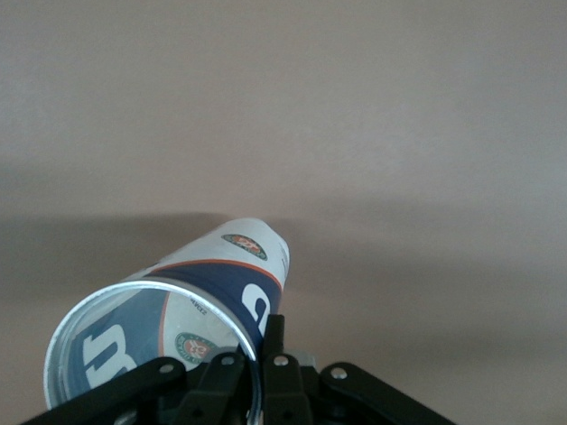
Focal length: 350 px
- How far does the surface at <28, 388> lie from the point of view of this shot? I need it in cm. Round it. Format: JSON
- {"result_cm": 34}
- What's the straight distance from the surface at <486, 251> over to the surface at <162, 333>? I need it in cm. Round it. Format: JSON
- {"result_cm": 42}
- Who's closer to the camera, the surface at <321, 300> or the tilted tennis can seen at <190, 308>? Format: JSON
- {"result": "tilted tennis can seen at <190, 308>"}
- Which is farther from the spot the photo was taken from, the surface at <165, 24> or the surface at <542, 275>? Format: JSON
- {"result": "surface at <542, 275>"}
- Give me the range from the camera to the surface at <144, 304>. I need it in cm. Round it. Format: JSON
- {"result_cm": 18}
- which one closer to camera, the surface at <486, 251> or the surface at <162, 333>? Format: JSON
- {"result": "surface at <162, 333>"}
